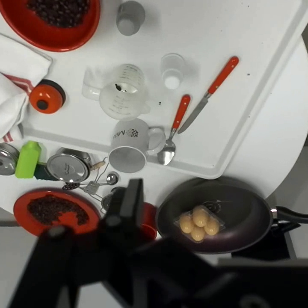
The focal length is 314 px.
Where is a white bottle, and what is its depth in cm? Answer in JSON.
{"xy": [173, 70], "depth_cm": 55.7}
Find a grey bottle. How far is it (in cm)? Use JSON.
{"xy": [130, 18], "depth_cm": 49.5}
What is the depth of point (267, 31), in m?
0.559
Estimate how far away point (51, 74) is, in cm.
62.9
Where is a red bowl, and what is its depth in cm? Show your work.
Location: (88, 29)
Opposite edges: (9, 25), (97, 25)
Span in the image = 97 - 9 = 88 px
Actual span: about 15.0 cm
Depth = focal length * actual span / span in the image = 314 * 15.0 / 88 = 53.5 cm
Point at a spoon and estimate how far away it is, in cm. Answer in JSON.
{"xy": [181, 114], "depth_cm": 67.4}
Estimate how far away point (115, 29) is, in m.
0.563
